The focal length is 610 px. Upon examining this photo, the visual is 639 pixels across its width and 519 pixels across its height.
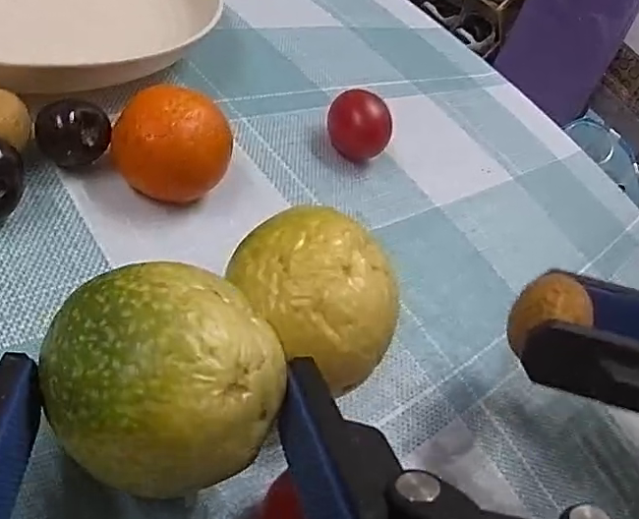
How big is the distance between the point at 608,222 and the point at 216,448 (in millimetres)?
368

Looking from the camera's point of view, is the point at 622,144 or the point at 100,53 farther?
the point at 622,144

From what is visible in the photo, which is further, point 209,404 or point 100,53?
point 100,53

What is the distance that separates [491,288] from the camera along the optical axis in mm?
282

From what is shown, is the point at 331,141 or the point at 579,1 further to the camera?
the point at 579,1

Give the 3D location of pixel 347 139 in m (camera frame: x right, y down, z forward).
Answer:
(0.015, -0.058, 0.290)

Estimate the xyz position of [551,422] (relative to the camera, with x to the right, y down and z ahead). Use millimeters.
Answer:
(102, 68, 238)

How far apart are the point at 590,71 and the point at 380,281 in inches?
68.06

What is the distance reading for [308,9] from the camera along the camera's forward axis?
0.425 m

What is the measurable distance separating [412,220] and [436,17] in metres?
1.765

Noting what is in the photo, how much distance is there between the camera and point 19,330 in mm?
167

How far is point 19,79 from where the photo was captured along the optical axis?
21.0 cm

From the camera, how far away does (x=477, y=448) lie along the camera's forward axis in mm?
214

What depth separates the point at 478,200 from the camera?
1.093ft

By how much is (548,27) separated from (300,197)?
1.634 meters

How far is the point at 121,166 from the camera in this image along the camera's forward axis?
21.6 cm

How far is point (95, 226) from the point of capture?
20.7 centimetres
